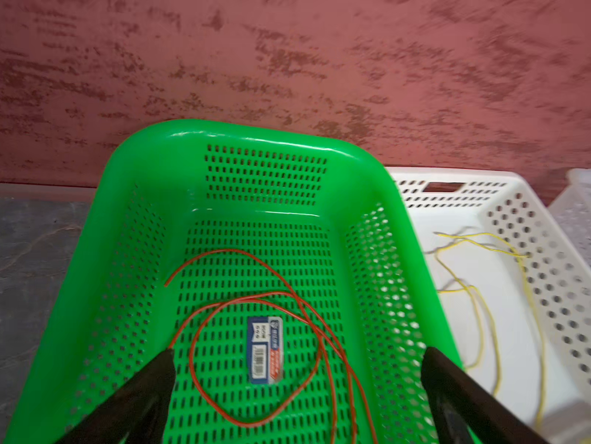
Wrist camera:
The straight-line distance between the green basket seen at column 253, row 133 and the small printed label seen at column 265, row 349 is 198 mm.
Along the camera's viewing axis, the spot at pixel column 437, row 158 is 324 mm out.
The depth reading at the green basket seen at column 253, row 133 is 251 mm.
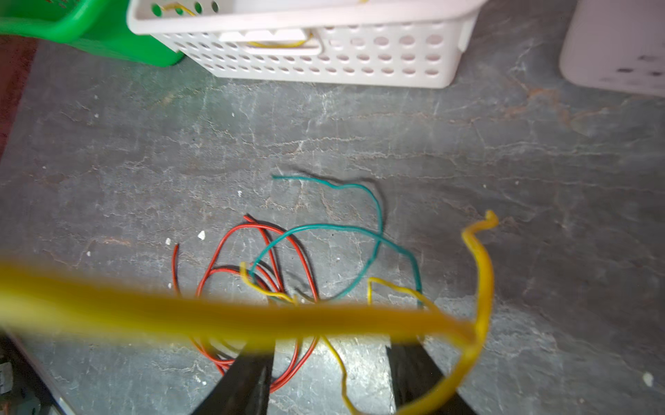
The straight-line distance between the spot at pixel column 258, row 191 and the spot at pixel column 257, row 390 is 168 mm.
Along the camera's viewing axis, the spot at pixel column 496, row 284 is 150 mm out.
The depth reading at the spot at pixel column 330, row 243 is 192 mm.
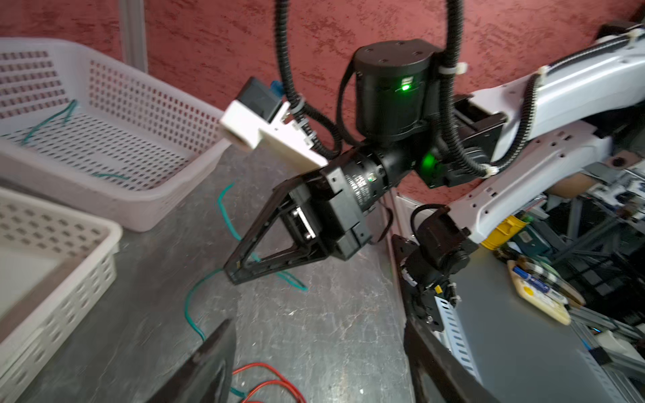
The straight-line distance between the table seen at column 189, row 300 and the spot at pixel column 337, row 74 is 539 mm.
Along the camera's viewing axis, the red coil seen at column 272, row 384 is 259 mm out.
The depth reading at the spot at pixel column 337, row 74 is 565 mm.
